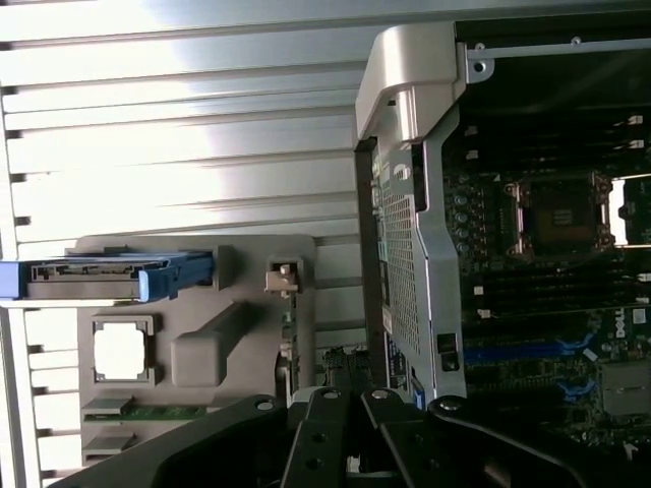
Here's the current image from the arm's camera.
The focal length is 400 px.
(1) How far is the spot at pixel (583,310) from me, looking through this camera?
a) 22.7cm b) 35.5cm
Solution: b
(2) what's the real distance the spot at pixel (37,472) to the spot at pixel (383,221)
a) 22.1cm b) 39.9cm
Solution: b
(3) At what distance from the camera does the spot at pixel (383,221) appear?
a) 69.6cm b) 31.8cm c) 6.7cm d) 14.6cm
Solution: b
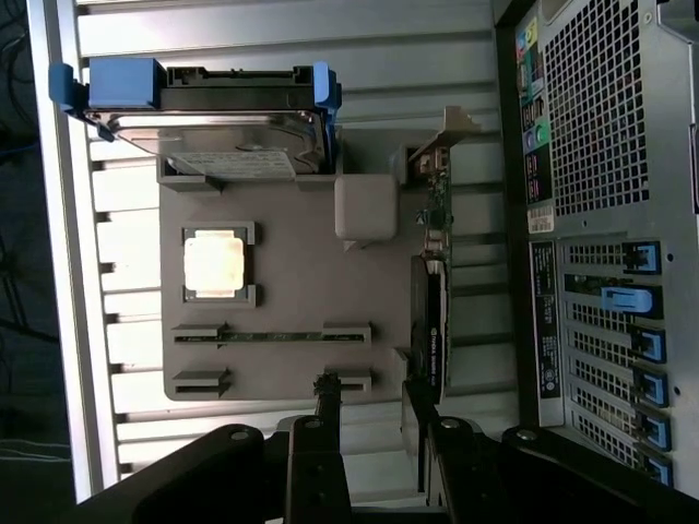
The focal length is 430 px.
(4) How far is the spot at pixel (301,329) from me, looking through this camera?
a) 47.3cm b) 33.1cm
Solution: b
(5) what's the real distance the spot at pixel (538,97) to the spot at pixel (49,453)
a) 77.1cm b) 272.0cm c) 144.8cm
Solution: c
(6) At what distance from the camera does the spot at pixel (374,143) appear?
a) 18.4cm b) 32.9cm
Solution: b
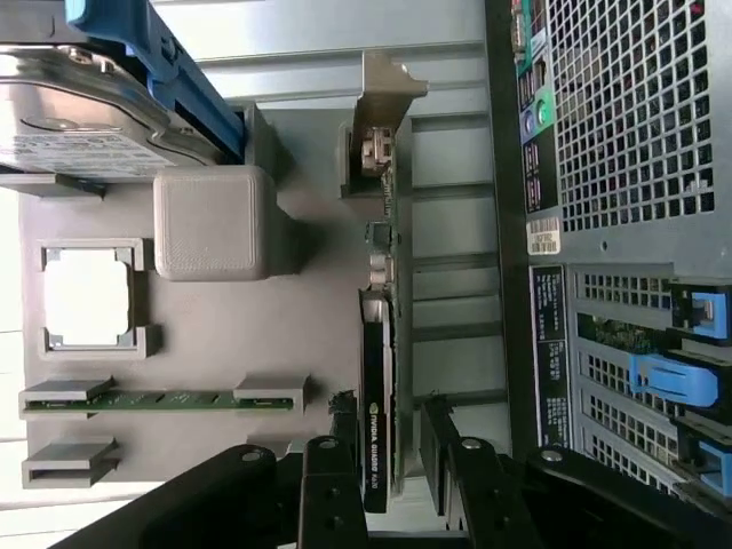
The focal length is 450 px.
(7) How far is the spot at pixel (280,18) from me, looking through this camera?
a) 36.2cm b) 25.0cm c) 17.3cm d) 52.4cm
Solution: b
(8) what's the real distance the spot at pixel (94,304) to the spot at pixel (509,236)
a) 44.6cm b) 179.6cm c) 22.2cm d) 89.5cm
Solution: c
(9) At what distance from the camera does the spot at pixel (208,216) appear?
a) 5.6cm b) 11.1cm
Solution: b
